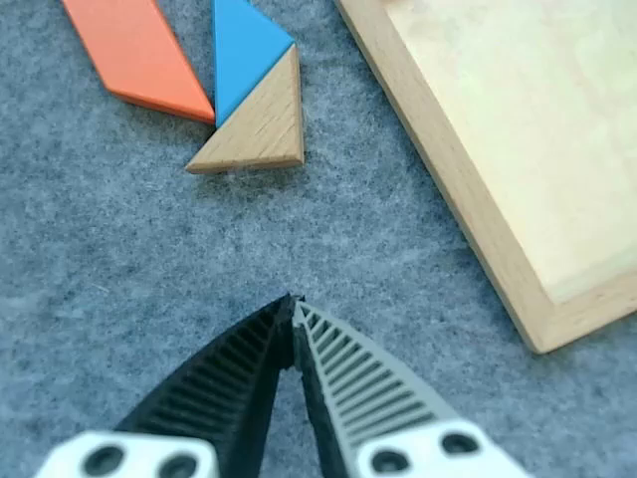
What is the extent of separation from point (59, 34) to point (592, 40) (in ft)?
0.534

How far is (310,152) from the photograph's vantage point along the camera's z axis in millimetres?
135

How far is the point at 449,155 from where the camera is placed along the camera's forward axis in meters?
0.128

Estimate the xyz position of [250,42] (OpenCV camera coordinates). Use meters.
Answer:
(-0.020, -0.057, 0.130)

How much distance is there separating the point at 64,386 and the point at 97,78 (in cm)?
9.7

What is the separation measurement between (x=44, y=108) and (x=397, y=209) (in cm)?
11.7

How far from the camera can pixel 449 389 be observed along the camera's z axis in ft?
0.416

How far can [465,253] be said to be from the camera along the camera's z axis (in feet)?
0.421

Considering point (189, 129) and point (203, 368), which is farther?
point (189, 129)

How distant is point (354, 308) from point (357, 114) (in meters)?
0.058

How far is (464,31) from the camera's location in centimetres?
13.0

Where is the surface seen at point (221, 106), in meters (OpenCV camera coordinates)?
(-0.028, -0.039, 0.130)

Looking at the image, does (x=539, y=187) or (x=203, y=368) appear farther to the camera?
(x=539, y=187)

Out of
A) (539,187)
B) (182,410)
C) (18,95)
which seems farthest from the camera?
(18,95)

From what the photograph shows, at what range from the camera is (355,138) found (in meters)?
0.134

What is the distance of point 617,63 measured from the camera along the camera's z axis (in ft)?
0.409

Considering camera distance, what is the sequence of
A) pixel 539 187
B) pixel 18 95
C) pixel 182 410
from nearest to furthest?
pixel 182 410 → pixel 539 187 → pixel 18 95

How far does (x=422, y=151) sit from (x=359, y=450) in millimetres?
84

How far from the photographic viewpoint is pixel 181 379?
0.296 ft

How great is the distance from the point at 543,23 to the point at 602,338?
0.089 meters

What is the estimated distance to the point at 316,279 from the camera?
0.434 feet

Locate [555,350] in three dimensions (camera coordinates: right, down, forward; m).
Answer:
(0.065, 0.030, 0.124)

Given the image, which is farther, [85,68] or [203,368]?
[85,68]
